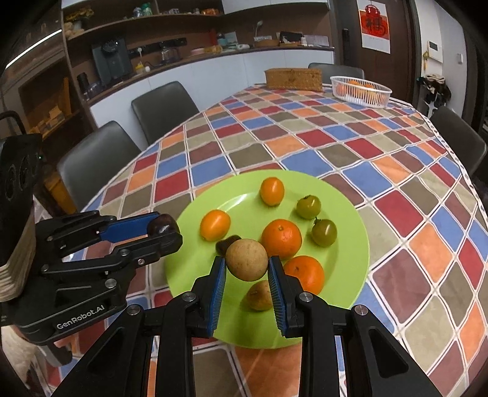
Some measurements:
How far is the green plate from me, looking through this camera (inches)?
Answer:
roughly 6.3 inches
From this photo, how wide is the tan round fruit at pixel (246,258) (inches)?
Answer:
roughly 1.1 inches
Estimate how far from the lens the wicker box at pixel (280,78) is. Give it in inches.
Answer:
roughly 26.6 inches
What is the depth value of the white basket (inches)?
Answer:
roughly 18.7 inches
